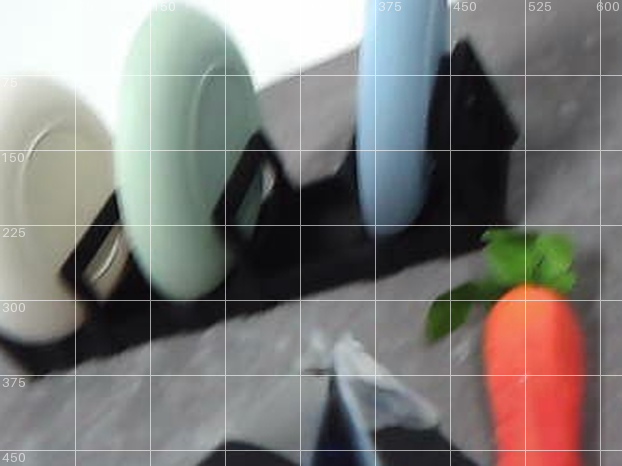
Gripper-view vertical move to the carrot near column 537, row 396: Down.
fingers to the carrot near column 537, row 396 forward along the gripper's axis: 17.4 cm.
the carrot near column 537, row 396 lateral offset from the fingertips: Right by 8.3 cm.
